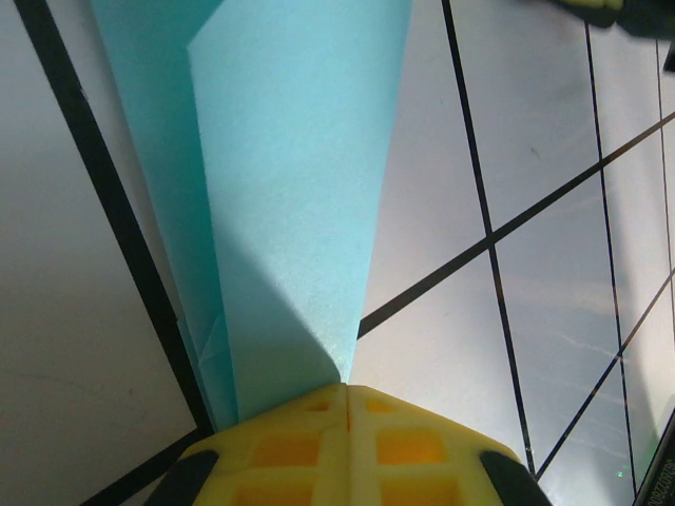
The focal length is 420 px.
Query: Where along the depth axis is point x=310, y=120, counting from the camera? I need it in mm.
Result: Roughly 86 millimeters.
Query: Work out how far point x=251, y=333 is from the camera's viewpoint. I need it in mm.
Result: Looks like 80 millimeters.
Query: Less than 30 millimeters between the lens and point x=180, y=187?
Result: no
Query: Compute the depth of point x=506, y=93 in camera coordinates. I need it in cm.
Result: Maybe 13.7 centimeters.
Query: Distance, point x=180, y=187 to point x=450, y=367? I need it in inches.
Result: Somewhere around 3.6 inches.
